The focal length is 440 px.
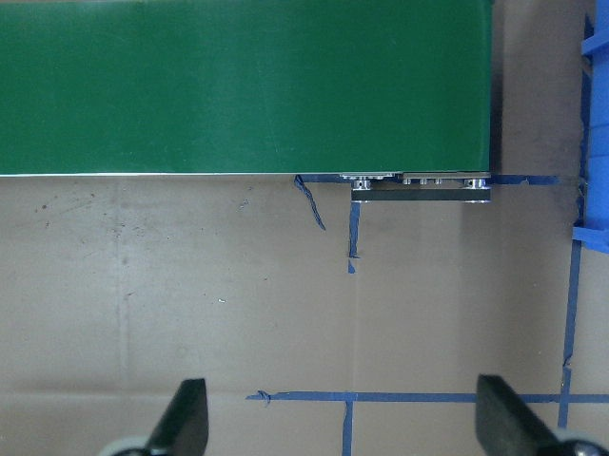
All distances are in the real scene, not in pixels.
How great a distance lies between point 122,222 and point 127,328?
0.12 meters

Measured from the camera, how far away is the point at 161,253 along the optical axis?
18.66 inches

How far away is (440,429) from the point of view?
1.608 ft

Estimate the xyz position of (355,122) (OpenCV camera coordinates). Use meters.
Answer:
(0.043, -0.094, 0.392)

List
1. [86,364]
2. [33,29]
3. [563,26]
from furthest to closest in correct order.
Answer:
[86,364], [563,26], [33,29]

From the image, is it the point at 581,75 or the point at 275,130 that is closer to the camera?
the point at 275,130

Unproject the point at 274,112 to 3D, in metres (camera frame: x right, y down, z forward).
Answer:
(-0.028, -0.103, 0.392)

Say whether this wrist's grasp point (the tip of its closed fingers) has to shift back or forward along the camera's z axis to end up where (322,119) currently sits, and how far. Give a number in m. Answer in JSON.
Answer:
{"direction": "forward", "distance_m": 0.232}

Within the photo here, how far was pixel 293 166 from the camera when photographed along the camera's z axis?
1.293 feet

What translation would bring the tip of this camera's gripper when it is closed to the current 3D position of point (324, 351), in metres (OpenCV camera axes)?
(0.008, 0.078, 0.323)

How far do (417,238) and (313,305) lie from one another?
5.19 inches

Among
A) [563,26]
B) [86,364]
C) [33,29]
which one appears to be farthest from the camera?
[86,364]

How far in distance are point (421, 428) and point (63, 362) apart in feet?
1.32

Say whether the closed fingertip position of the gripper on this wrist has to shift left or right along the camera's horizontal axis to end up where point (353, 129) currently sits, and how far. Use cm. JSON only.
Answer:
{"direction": "right", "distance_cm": 3.0}

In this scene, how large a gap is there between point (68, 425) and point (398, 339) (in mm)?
378

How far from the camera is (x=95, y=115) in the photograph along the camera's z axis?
1.286ft

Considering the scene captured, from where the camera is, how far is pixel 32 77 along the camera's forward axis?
1.278 feet

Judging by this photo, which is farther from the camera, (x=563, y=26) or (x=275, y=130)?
(x=563, y=26)

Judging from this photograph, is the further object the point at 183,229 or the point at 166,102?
the point at 183,229

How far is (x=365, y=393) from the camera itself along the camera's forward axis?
1.597ft

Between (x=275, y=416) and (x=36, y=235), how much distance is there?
325mm

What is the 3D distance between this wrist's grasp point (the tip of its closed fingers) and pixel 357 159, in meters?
0.27

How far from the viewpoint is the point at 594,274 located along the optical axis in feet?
1.55

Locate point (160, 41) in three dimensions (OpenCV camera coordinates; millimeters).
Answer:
(-128, -164, 387)

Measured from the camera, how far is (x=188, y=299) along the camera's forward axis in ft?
1.57

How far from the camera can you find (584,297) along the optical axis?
47.6 cm

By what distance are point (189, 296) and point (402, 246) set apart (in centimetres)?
23.4
